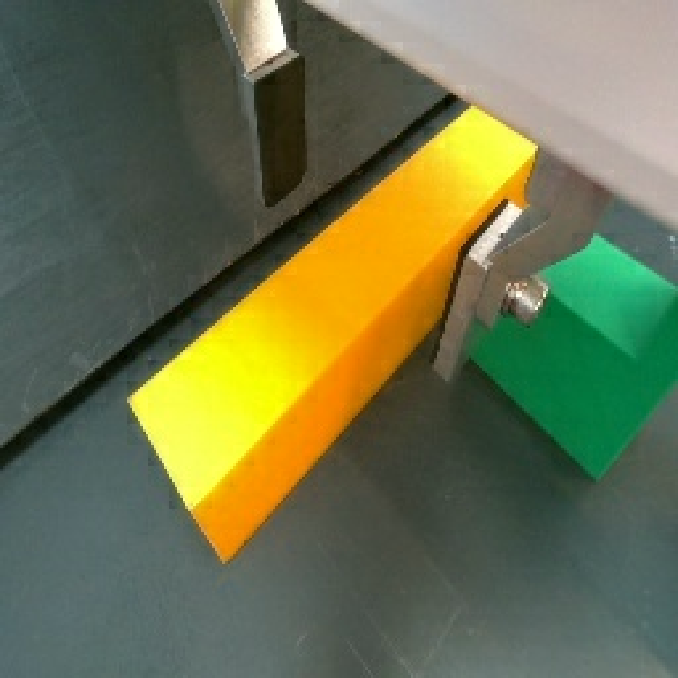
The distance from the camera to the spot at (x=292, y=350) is 13.2 cm.
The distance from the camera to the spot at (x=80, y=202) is 16.4 cm.
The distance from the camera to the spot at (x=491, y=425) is 15.8 cm.
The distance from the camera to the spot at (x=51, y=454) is 15.9 cm.
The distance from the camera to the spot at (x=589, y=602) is 12.8 cm.
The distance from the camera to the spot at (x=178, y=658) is 12.5 cm.
